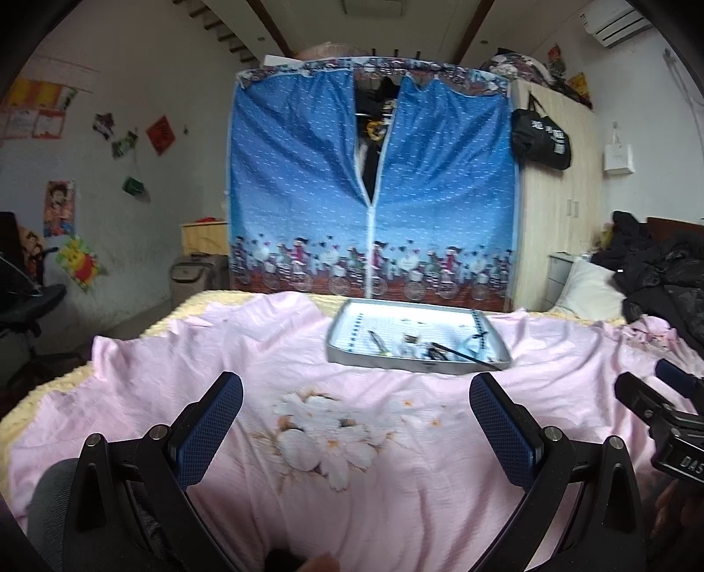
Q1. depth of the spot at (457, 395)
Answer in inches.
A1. roughly 15.1 in

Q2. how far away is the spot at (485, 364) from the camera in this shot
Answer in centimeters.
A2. roughly 42.1 cm

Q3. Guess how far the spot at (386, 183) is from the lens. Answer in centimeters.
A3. roughly 121.2 cm

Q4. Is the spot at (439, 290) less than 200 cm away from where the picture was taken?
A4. yep

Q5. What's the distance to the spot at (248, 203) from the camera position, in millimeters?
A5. roughly 1270 mm

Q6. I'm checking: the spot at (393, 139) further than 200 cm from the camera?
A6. nope

